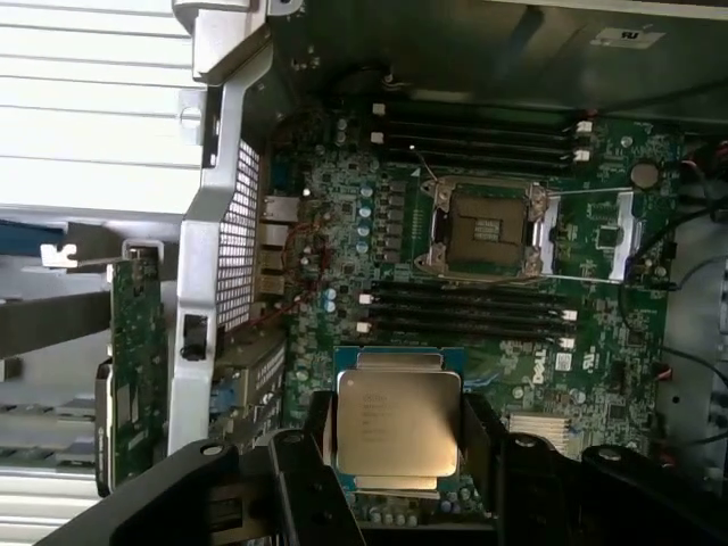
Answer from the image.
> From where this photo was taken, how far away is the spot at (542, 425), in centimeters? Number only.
33.3
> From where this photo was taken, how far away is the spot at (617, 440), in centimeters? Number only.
34.5
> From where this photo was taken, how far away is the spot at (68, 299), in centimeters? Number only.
30.2
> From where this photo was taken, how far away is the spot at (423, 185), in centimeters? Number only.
33.6
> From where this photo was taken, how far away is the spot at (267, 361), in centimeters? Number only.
27.9
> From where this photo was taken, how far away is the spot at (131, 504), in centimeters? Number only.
7.7
